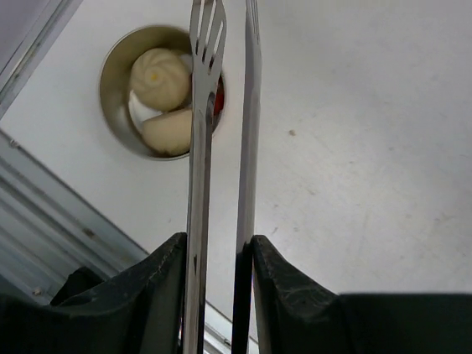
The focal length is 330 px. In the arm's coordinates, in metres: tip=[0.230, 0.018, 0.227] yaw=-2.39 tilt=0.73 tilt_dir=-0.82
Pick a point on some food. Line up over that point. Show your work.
Food: at (160, 75)
Going straight down, the gripper lands at: (228, 189)
Error right in the picture ≈ -0.065 m
Error up in the picture ≈ 0.112 m
Picture right, in the arm's axes = (cos(yaw), sin(yaw)) = (cos(-2.39), sin(-2.39)) = (-0.731, -0.683)
Picture up, in the arm's axes = (-sin(yaw), cos(yaw)) = (0.683, -0.731)
Move = error right × picture right + error up × picture up = -0.065 × (-0.731, -0.683) + 0.112 × (0.683, -0.731) = (0.124, -0.037) m
Target = tip + move = (0.230, 0.018) + (0.124, -0.037) = (0.354, -0.019) m
Distance to move = √(0.124² + (-0.037)²) = 0.129 m
Lined up before the move (within 0.02 m)? 0.129 ≥ 0.02, so no
